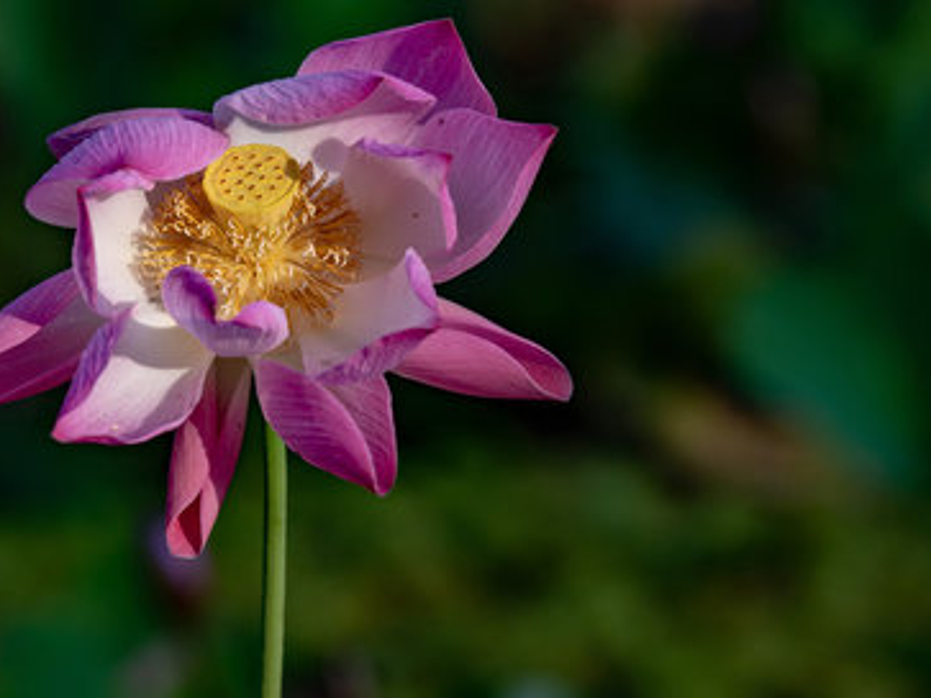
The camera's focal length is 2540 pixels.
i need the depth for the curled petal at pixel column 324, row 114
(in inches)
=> Its depth is about 27.9in.
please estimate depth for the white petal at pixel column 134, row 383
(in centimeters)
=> Estimated at 69.8cm.
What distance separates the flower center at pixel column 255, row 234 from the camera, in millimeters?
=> 735mm or so.
